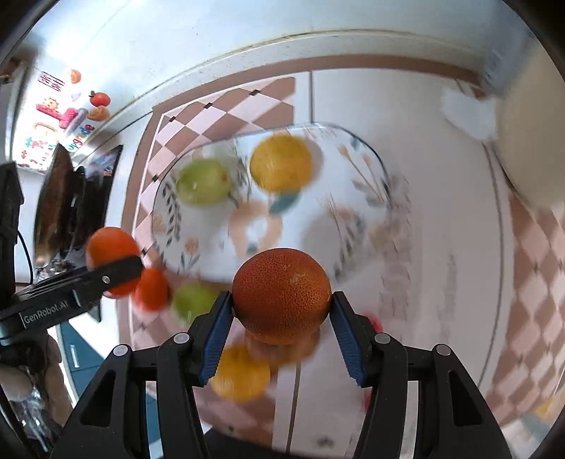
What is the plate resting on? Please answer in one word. Tablecloth
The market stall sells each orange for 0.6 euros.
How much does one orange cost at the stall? 0.6 euros
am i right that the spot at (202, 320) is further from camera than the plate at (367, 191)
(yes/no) no
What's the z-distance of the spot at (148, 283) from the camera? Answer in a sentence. It's roughly 0.23 m from the lens.
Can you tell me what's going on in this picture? A black gripper holds a round orange-brown object over a table with a plate and several fruit-like items, while another gripper at the left holds an orange object.
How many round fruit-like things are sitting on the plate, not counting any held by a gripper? Two
